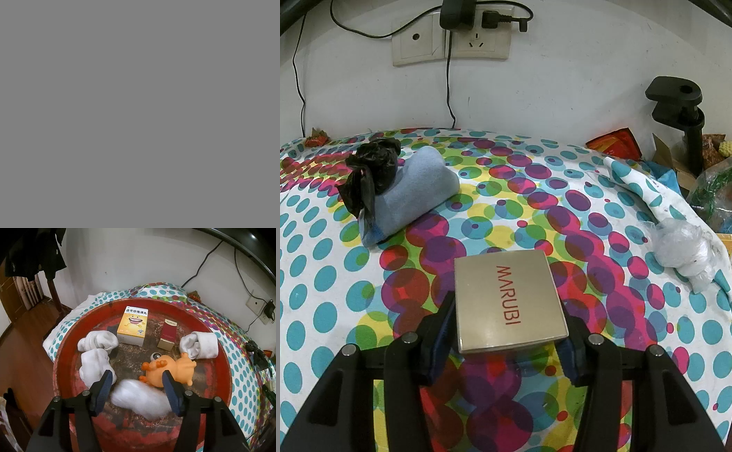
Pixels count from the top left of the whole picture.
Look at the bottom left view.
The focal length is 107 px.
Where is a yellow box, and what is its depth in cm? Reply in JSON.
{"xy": [132, 324], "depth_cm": 20.0}
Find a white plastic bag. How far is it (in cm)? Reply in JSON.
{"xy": [139, 398], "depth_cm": 12.0}
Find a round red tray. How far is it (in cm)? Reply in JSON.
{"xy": [69, 338], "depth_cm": 16.5}
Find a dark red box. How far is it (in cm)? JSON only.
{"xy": [168, 335], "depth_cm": 19.5}
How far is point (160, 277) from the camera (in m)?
0.401
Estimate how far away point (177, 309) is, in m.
0.246
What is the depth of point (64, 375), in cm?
13.9
